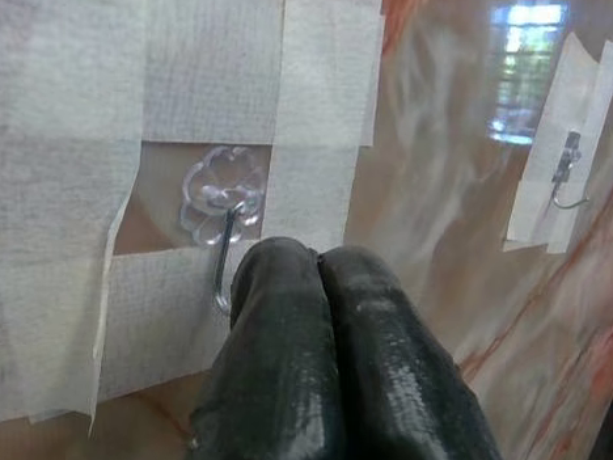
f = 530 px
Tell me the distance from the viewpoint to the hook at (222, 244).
It's 120 mm away.

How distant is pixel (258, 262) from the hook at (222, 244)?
Estimated: 23 mm.

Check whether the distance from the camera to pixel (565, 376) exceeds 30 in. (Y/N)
N

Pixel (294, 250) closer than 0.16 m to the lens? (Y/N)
Y

